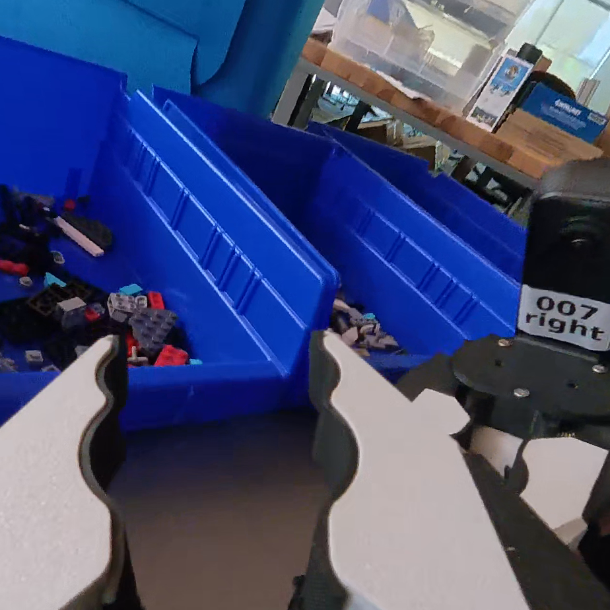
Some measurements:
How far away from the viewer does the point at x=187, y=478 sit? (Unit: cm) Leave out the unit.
25.5
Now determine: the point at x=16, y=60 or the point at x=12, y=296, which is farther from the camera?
point at x=16, y=60
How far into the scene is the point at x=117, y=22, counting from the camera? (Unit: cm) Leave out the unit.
48.3
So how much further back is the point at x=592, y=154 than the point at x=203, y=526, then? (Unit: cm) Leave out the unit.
126.8
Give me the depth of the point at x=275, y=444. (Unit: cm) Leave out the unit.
31.2
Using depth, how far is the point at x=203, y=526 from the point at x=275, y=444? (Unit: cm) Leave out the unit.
8.5
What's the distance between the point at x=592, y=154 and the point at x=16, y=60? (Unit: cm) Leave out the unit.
143.5
